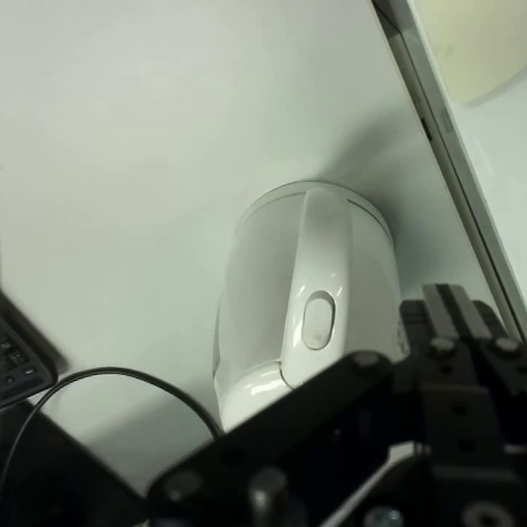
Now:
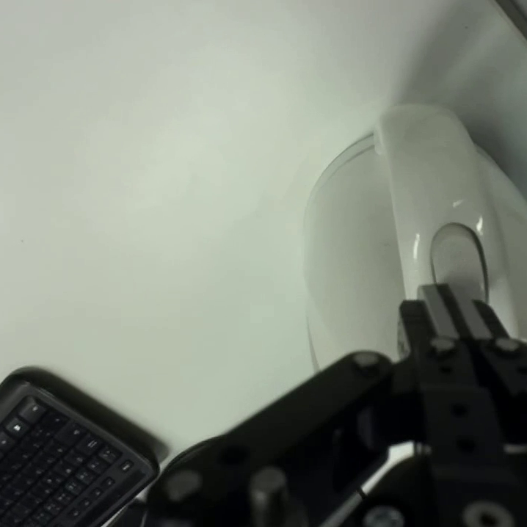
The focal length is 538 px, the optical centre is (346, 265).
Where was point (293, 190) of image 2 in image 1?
[236, 200]
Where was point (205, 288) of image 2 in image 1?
[143, 250]
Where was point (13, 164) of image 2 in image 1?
[14, 109]
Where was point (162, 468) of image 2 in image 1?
[61, 381]
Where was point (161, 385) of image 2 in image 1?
[79, 314]
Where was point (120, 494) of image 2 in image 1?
[16, 392]
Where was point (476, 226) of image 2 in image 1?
[335, 295]
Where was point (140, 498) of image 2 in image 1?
[31, 399]
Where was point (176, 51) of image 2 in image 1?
[178, 72]
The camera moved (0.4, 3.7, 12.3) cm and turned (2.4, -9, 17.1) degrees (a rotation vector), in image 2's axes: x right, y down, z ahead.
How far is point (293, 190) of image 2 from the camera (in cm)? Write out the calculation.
Same point in image 1: (236, 200)
Lens distortion: small
Without the rotation = (236, 200) rotated by (-2.4, 9, -17.1) degrees = (310, 246)
Parallax in y = 246 - 190 = 56 px
Pixels from centre = 246 - 265 = -19 px
Depth = (focal length * move down - pixels from centre * move ahead) / parallax = (538 * 3.7 - (-19) * 12.3) / 56 = (1990.6 - (-233.7)) / 56 = 2224.3 / 56 = 39.7 cm
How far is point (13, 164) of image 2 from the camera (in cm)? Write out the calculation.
Same point in image 1: (14, 109)
Lens distortion: small
Without the rotation = (14, 109) rotated by (-2.4, 9, -17.1) degrees = (98, 228)
Parallax in x = 98 - 13 = 85 px
Pixels from centre = 98 - 346 = -248 px
Depth = (focal length * move right - pixels from centre * move ahead) / parallax = (538 * 0.4 - (-248) * 12.3) / 85 = (215.2 - (-3050.4)) / 85 = 3265.6 / 85 = 38.4 cm
